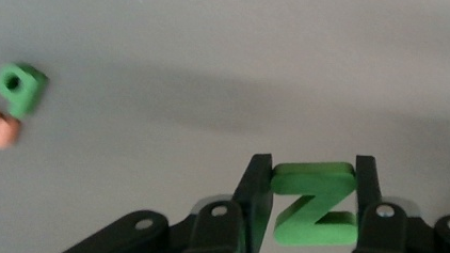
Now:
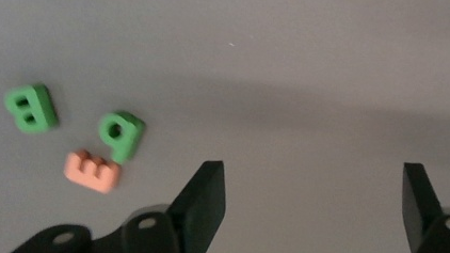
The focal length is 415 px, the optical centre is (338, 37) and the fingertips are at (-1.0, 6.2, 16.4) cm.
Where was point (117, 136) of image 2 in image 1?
[15, 88]
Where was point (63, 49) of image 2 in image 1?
out of view
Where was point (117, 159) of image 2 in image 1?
[15, 113]
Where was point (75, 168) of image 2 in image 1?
out of view
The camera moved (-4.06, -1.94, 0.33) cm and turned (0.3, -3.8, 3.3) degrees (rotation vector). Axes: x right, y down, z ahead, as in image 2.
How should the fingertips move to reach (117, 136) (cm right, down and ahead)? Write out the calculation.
Match in image 1: (15, 88)
Lens distortion: small
With the camera's turn undone = (15, 88) rotated by (-0.3, 3.8, -3.3) degrees = (60, 105)
Disparity in x = 60 - 117 = -57 px
Pixels from centre = 60 - 338 = -278 px
Depth = (focal length * move right - pixels from centre * move ahead) / disparity = (415 * (-4.06) - (-278) * 0.33) / (-57) = (-1684.9 - (-91.74)) / (-57) = -1593.16 / (-57) = 28.0 cm
Right of the camera = (x - centre x) * depth / focal length = (117 - 338) * 28.0 / 415 = -14.9 cm
Down from the camera = (y - centre y) * depth / focal length = (136 - 37) * 28.0 / 415 = 6.7 cm
Offset = (right, down, depth) - fingertips = (-14.9, 6.7, 28.0) - (-1.0, 6.2, 16.4) = (-13.9, 0.5, 11.6) cm
Between the fingers? no
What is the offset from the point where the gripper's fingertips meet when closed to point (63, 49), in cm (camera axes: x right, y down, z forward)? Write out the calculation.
Match in image 1: out of view, so can't triangulate
Depth ~ 27.3 cm
Right of the camera ~ -18.3 cm
Down from the camera ~ 0.8 cm
Offset = (right, down, depth) - fingertips = (-18.3, 0.8, 27.3) - (-1.0, 6.2, 16.4) = (-17.3, -5.4, 10.9) cm
Between the fingers? no
